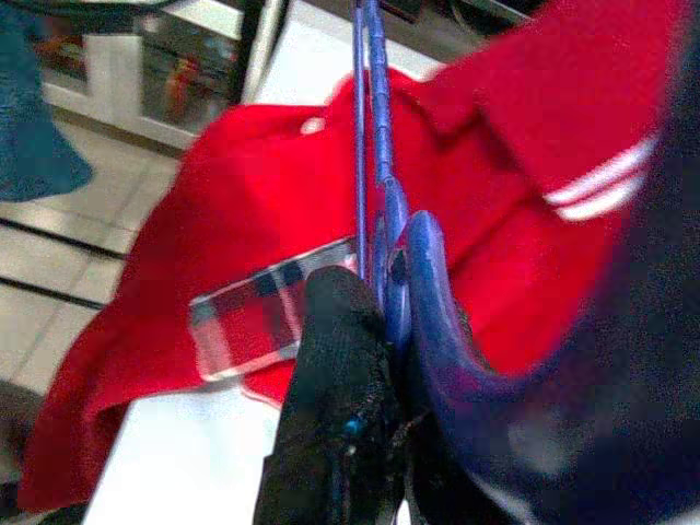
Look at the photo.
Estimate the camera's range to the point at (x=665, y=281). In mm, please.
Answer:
40mm
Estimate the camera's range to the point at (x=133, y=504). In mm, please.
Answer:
190mm
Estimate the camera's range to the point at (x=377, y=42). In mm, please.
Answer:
165mm
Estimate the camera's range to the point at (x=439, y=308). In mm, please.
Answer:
67mm
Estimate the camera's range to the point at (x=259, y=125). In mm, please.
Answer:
258mm
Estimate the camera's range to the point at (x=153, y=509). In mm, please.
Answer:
192mm
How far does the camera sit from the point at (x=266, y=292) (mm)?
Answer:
200mm
